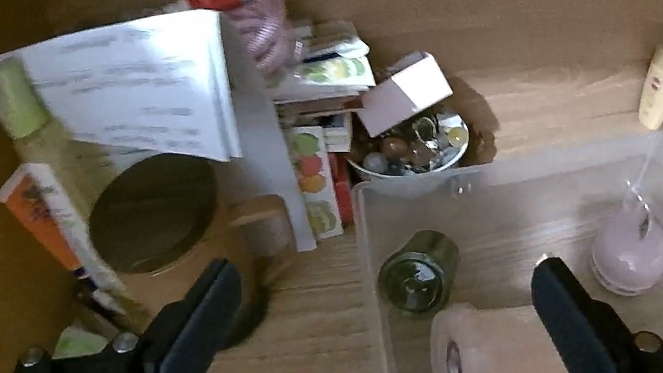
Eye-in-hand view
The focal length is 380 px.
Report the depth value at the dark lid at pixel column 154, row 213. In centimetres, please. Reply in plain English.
From the lens, the dark lid at pixel column 154, row 213 is about 18.4 cm away.
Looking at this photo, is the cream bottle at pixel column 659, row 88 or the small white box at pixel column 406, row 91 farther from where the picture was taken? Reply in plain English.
For the cream bottle at pixel column 659, row 88 versus the small white box at pixel column 406, row 91, the deeper object is the cream bottle.
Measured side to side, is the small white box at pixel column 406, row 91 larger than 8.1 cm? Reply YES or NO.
NO
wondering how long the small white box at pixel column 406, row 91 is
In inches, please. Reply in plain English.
The overall length of the small white box at pixel column 406, row 91 works out to 2.8 in.
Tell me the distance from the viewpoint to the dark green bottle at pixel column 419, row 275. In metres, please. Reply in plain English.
From the viewpoint of this photo, the dark green bottle at pixel column 419, row 275 is 0.201 m away.
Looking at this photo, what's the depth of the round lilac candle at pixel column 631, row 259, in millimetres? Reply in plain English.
Along the camera's viewing axis, the round lilac candle at pixel column 631, row 259 is 221 mm out.
